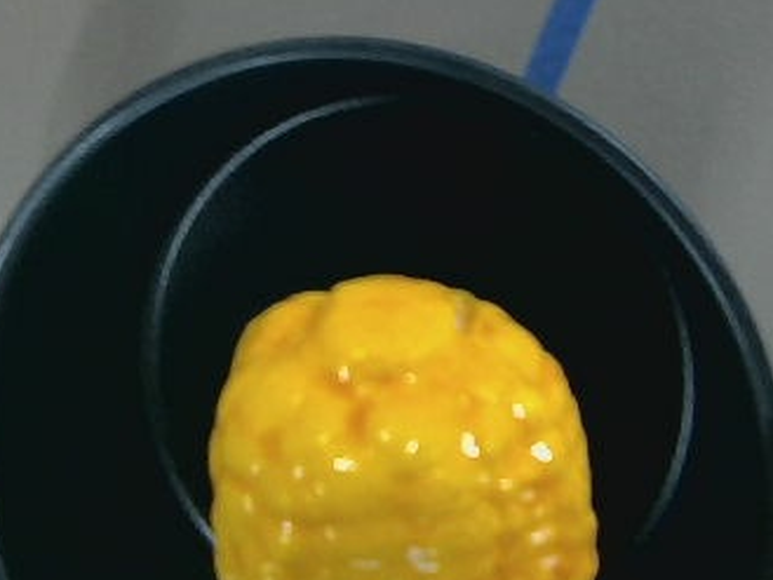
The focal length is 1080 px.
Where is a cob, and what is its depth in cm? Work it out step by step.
Location: (407, 527)
Endpoints: (214, 489), (588, 489)
Size in pixels = 588 - 214 = 374 px
True size ~ 6.7 cm
Distance = focal length * true size / size in pixels = 1080 * 6.7 / 374 = 19.3 cm
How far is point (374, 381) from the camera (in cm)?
18.8
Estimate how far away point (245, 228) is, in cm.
30.1
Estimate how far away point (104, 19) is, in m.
0.322
